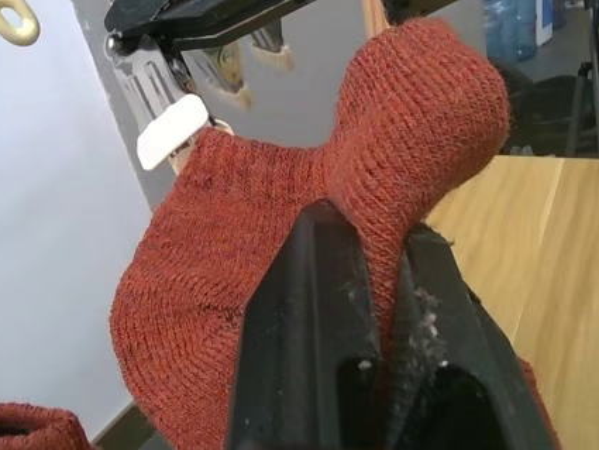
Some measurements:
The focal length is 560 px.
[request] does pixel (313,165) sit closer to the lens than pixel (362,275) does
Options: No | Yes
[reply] No
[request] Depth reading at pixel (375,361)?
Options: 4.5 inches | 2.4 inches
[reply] 2.4 inches
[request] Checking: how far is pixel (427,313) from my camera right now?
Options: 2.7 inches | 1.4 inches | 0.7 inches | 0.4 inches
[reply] 2.7 inches
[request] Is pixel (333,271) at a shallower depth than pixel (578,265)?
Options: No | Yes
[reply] Yes
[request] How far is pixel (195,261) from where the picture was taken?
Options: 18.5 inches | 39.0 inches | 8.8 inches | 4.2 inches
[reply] 4.2 inches
